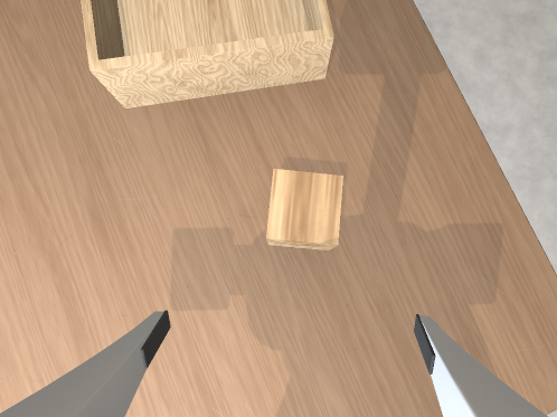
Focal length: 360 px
Q1. what depth is the block located at (304, 209) at
Reply in plain English.
A1. The block located at (304, 209) has a depth from the camera of 21.8 cm.

Q2. Tell me the distance from the camera to the tray located at (203, 15). Reply in plain English.
A2. From where the picture was taken, the tray located at (203, 15) is about 29.0 cm away.

Q3. The spot at (329, 26) and the spot at (556, 218): which of them is farther from the lens? Reply in plain English.
A3. Of the spot at (329, 26) and the spot at (556, 218), the one farther from the camera is the spot at (556, 218).

Q4. Between the block located at (304, 209) and the tray located at (203, 15), what's the distance? Reply in plain English.
A4. distance from the block located at (304, 209) to the tray located at (203, 15) is roughly 18.2 cm

Q5. What is the distance between the camera and the spot at (45, 259)? Reply in plain English.
A5. By my estimate, the spot at (45, 259) is 25.8 cm from the camera.

